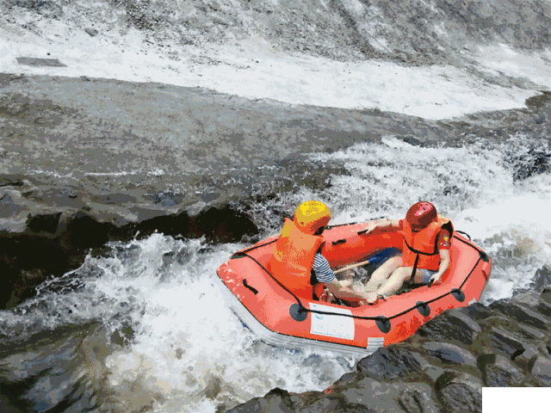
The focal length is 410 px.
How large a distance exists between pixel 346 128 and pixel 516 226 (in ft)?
9.66

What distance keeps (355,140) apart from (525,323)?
3946 mm

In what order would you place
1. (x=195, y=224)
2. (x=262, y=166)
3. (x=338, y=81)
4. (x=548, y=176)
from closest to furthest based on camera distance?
(x=195, y=224), (x=262, y=166), (x=548, y=176), (x=338, y=81)

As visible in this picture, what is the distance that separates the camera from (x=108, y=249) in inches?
160

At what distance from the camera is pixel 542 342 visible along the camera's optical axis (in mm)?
3002

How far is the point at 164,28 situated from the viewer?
8836 mm

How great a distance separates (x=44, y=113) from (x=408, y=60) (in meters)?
8.67

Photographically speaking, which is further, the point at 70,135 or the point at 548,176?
the point at 548,176

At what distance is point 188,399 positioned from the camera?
10.4ft

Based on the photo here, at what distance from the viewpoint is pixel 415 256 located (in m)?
4.12

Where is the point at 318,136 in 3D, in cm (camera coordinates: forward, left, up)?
(650, -67, 111)

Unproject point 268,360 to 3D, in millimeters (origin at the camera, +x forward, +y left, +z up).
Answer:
(3572, 64, -1337)

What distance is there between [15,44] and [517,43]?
13629 mm

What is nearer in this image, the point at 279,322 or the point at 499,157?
the point at 279,322

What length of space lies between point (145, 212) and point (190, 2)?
712cm

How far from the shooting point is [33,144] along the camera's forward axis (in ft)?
16.0

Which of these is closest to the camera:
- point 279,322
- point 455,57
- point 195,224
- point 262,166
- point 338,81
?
point 279,322

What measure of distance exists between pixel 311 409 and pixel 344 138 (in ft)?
15.5

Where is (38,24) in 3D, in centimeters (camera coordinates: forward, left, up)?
(784, 453, 348)

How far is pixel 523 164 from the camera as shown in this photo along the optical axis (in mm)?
7070

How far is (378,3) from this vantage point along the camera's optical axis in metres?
11.6

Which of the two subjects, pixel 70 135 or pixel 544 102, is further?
pixel 544 102

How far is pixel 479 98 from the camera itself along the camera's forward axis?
30.6ft
